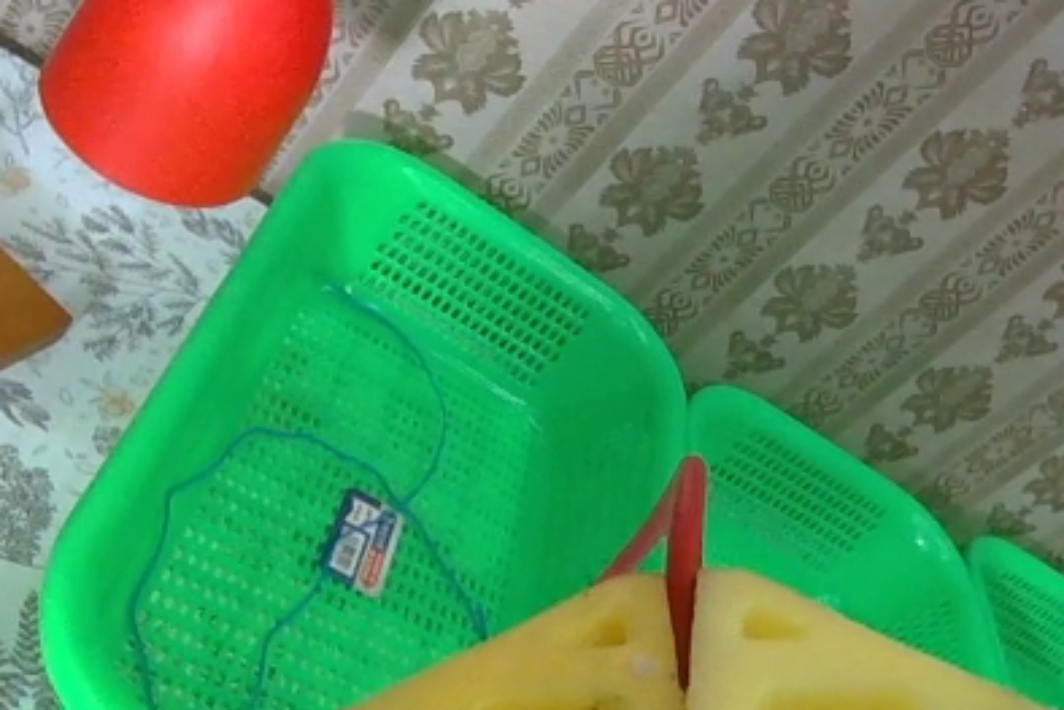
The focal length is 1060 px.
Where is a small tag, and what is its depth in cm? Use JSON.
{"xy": [368, 527], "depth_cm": 54.5}
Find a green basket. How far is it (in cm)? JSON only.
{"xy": [392, 317], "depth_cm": 65.7}
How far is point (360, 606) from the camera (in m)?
0.513
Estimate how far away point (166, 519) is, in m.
0.470
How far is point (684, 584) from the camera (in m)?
0.087
